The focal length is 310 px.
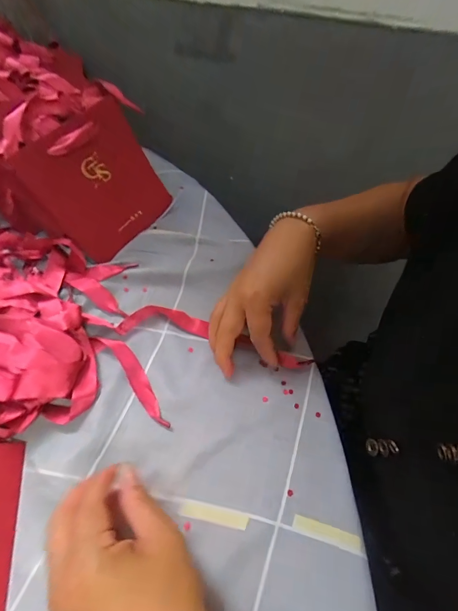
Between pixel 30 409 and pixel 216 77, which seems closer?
pixel 30 409

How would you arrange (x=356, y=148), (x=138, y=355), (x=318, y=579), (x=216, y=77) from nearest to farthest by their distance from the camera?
(x=318, y=579)
(x=138, y=355)
(x=216, y=77)
(x=356, y=148)

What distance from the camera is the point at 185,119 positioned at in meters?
0.555

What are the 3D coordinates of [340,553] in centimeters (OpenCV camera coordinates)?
(9.0, 19.8, 23.7)

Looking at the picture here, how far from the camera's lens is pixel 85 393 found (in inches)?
12.01

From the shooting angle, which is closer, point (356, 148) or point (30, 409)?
point (30, 409)

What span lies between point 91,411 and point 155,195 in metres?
0.286

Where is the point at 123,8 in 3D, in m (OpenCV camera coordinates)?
(-0.141, -0.401, 0.446)

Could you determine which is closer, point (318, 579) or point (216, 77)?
point (318, 579)

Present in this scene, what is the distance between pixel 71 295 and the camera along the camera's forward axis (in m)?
0.372

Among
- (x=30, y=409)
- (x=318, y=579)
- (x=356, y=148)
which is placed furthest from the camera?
(x=356, y=148)

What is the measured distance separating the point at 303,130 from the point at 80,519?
22.75 inches

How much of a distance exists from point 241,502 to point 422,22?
529 mm

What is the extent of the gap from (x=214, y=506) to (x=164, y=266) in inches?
10.37

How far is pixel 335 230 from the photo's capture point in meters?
0.347

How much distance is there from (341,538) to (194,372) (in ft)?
0.634

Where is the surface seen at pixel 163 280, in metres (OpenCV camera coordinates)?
(-0.078, -0.030, 0.382)

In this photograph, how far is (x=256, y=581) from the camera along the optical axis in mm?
225

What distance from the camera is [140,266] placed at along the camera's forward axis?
38.7 cm

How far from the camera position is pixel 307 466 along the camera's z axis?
0.275 meters

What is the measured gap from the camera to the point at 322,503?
0.259 meters

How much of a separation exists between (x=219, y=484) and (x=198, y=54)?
1.756 feet

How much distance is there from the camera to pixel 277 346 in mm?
331
